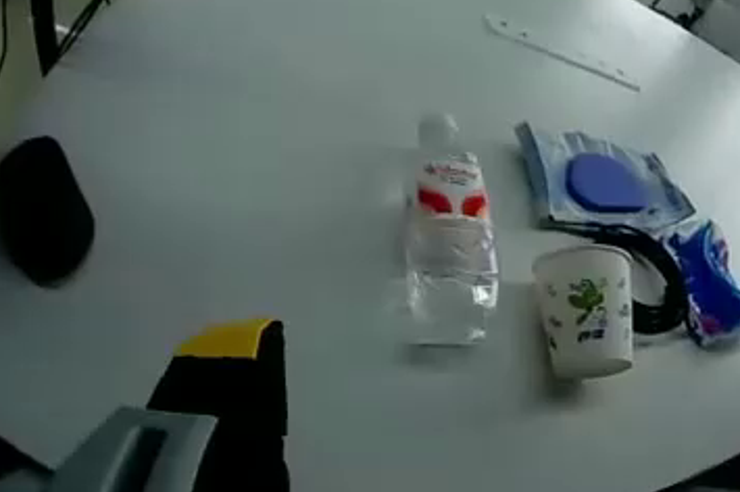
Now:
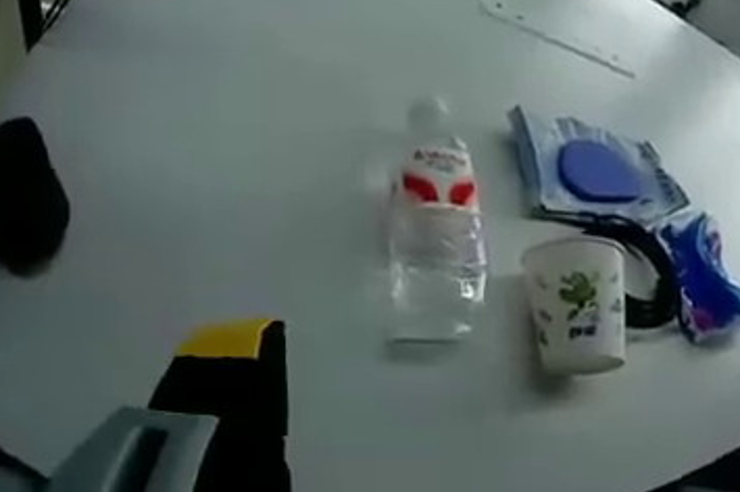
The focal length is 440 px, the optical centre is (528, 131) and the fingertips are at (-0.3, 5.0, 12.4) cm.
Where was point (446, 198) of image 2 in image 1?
[458, 210]
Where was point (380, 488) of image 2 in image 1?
[396, 488]
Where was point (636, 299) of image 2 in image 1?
[644, 305]
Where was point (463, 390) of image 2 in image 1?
[475, 395]
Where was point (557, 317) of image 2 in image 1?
[566, 323]
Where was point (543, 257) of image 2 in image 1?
[552, 265]
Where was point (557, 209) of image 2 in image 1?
[565, 220]
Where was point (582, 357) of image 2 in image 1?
[591, 360]
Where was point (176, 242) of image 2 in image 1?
[194, 255]
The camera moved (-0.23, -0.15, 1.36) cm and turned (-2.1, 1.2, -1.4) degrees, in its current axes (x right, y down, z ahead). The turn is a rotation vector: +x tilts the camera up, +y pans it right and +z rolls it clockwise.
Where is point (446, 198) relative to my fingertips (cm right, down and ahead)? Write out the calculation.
In image 1: (458, 210)
Lens distortion: small
Without the rotation = (458, 210) rotated by (2.1, -1.2, 1.4) degrees = (447, 192)
Parallax in y = 192 - 198 = -6 px, too small to triangulate
Depth by eye ~ 25.1 cm
Right of the camera = (x - centre x) * depth / focal length = (446 - 528) * 25.1 / 440 = -4.7 cm
Down from the camera = (y - centre y) * depth / focal length = (198 - 131) * 25.1 / 440 = 3.8 cm
Offset = (right, down, depth) - fingertips = (-4.7, 3.8, 25.1) - (-0.3, 5.0, 12.4) = (-4.4, -1.2, 12.7) cm
Is that point where the fingertips would close? no
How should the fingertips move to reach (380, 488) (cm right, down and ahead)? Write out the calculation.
In image 1: (396, 488)
Lens distortion: too large to triangulate
Depth by eye ~ 15.8 cm
Right of the camera ~ -7.5 cm
Down from the camera ~ 18.2 cm
Offset = (right, down, depth) - fingertips = (-7.5, 18.2, 15.8) - (-0.3, 5.0, 12.4) = (-7.2, 13.2, 3.4) cm
Is that point where the fingertips would close? no
